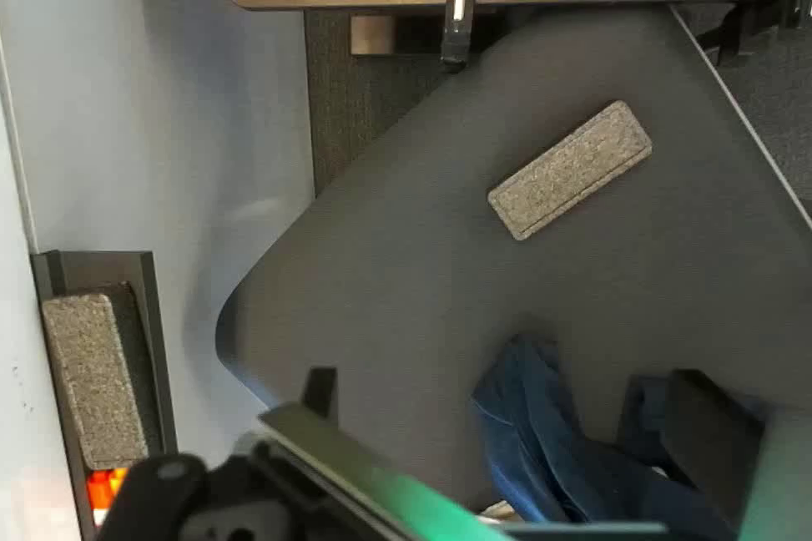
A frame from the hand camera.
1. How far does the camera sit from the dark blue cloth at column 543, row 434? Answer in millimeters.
approximately 547 millimeters
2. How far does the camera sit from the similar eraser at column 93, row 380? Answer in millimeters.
approximately 448 millimeters
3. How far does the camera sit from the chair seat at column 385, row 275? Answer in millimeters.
approximately 556 millimeters
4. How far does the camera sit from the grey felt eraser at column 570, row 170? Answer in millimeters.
approximately 507 millimeters
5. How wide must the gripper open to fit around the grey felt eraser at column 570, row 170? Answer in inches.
approximately 2.0 inches
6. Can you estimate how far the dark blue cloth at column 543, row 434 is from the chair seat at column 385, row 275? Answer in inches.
approximately 7.9 inches
